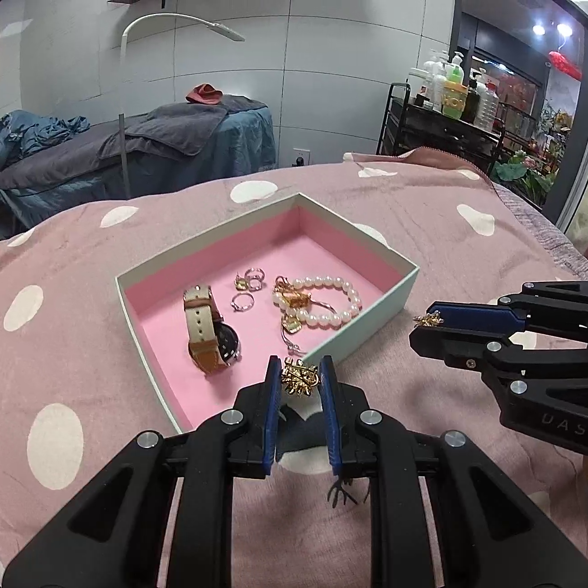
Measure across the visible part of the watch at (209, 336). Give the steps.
Physical size ≈ 5.7 cm
Endpoints: (189, 288), (223, 367)
Size in pixels = √((223 - 189)² + (367 - 288)²) = 86 px
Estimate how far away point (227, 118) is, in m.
0.70
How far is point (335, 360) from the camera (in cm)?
18.9
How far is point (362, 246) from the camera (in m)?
0.24
